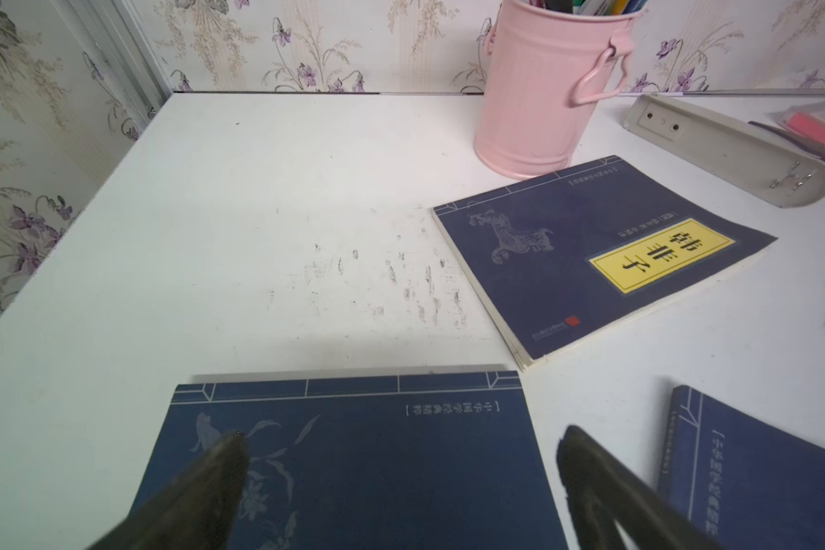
Compute the offset of the book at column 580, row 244 from the fingertips (where they meet when closed) in the camera frame, x right, y down, z forward, in inches.
4.9, -2.5, 5.2
camera frame (x right, y down, z forward): where is the yellow label relative to the fingertip point, in inches?
6.3, -2.1, 4.6
